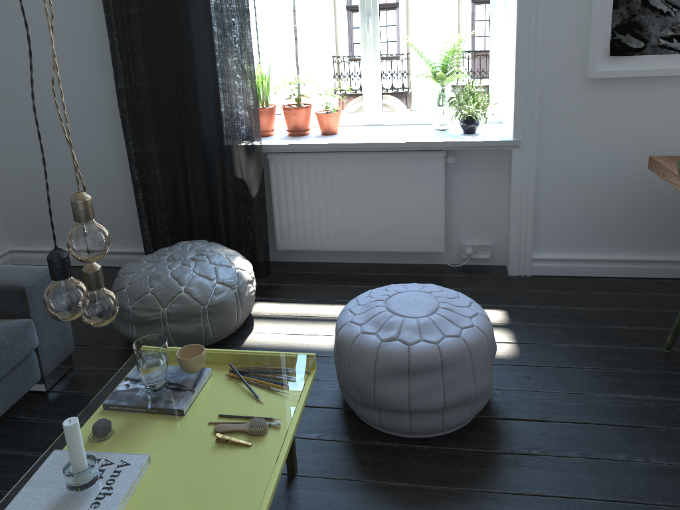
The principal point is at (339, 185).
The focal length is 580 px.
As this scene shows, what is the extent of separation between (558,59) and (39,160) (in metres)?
3.03

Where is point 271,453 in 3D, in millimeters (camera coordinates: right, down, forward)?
(-1193, 4663, 10151)

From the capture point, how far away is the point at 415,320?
6.80 feet

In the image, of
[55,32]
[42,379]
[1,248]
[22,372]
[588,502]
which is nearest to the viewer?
[588,502]

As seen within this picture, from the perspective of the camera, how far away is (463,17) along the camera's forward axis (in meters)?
3.40

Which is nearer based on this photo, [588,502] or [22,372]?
[588,502]

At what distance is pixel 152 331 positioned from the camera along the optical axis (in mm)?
2560

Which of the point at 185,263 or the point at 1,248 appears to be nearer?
the point at 185,263

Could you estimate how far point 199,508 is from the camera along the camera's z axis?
9831 mm

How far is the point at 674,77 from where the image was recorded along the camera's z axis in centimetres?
286

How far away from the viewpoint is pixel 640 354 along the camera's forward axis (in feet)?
8.07

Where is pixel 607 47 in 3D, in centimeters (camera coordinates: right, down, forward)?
(131, -68, 287)

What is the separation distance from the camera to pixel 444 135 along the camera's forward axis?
10.7ft

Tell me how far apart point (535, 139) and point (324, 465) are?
1.91m

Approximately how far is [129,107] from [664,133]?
9.22 ft

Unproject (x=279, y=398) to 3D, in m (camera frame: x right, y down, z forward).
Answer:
(-1.11, 3.88, 10.67)

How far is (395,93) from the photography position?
3.58m

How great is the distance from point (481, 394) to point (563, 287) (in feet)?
4.19

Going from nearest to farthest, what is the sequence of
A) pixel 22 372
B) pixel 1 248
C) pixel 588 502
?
pixel 588 502 < pixel 22 372 < pixel 1 248

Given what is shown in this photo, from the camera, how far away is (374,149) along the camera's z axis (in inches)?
125

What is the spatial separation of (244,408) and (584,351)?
9313mm

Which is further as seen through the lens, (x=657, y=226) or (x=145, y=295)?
(x=657, y=226)

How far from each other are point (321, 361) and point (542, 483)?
1019 millimetres
